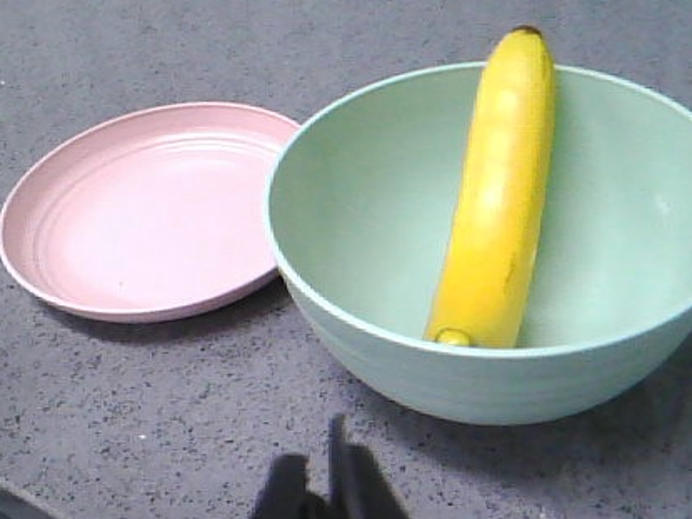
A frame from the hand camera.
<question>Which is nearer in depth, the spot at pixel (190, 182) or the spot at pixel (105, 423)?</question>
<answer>spot at pixel (105, 423)</answer>
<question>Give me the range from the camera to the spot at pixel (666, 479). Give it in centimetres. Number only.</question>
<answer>34.6</answer>
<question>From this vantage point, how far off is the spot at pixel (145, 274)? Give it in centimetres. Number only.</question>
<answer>46.2</answer>
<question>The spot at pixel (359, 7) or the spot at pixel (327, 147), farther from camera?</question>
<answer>spot at pixel (359, 7)</answer>
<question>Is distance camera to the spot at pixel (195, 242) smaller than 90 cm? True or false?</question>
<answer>true</answer>
